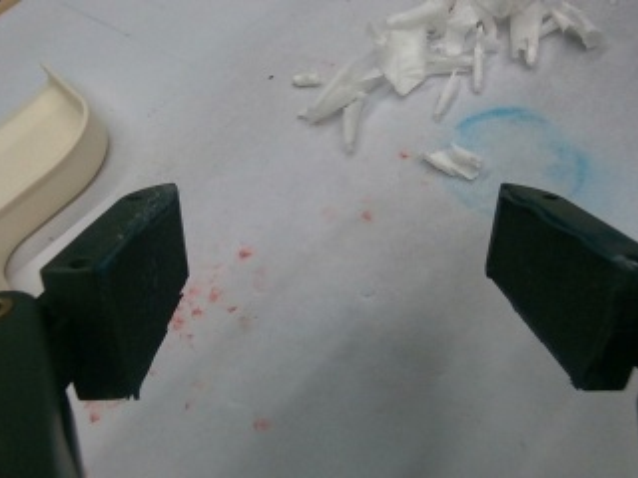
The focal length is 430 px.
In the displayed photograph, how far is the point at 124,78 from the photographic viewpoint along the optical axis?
0.780ft

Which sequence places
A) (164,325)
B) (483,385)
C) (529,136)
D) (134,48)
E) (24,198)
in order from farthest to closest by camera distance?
(134,48), (24,198), (529,136), (483,385), (164,325)

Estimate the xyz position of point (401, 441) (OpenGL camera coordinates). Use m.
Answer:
(0.022, -0.053, -0.113)

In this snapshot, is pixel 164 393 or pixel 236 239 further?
pixel 236 239

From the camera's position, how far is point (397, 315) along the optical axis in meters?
0.131

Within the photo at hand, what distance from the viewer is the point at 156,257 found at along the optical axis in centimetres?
9.1

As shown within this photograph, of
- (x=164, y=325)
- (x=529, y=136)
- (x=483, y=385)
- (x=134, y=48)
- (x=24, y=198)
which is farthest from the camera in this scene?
(x=134, y=48)

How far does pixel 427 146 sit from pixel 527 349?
0.080 m

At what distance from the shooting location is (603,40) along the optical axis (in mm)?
168

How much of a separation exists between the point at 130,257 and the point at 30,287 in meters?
0.123

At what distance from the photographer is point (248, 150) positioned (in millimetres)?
184

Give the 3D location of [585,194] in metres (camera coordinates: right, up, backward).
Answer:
(0.084, 0.014, -0.137)

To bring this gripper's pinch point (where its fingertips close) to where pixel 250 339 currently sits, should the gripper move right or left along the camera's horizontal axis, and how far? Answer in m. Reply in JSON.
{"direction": "left", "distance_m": 0.026}

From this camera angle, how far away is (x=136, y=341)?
0.266 feet

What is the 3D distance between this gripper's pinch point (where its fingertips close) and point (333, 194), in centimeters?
5.4

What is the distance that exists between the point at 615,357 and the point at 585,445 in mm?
45

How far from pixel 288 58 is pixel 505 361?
0.167m

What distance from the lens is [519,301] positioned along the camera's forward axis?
0.092 metres

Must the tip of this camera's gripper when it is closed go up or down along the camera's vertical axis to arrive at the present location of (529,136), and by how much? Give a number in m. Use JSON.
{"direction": "up", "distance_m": 0.032}

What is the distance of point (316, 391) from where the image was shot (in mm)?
125

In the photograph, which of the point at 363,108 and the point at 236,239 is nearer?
the point at 236,239

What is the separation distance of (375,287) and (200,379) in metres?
0.062

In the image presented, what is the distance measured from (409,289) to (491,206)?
4.0cm

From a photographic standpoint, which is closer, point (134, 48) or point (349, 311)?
point (349, 311)

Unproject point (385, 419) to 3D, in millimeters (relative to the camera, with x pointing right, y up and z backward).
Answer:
(18, -49, -117)

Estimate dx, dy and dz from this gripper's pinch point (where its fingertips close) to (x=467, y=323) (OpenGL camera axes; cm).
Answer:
(3.9, -2.9, -1.7)

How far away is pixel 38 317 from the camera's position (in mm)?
68
